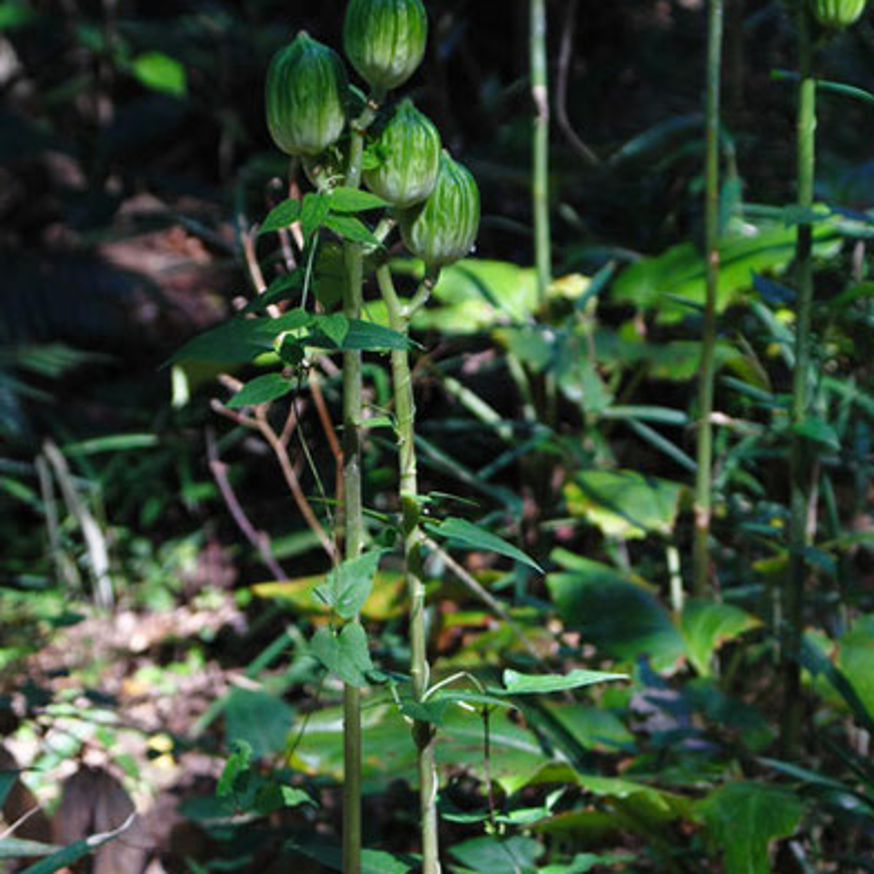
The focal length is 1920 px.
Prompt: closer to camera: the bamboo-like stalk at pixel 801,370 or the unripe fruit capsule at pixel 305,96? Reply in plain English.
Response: The unripe fruit capsule is in front.

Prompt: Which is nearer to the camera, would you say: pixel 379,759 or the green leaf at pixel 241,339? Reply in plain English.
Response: The green leaf at pixel 241,339 is nearer the lens.

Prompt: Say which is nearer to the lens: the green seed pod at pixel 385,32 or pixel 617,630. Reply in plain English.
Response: That's the green seed pod at pixel 385,32.

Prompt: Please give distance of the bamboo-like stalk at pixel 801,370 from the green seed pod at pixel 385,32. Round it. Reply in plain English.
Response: My estimate is 13 inches.

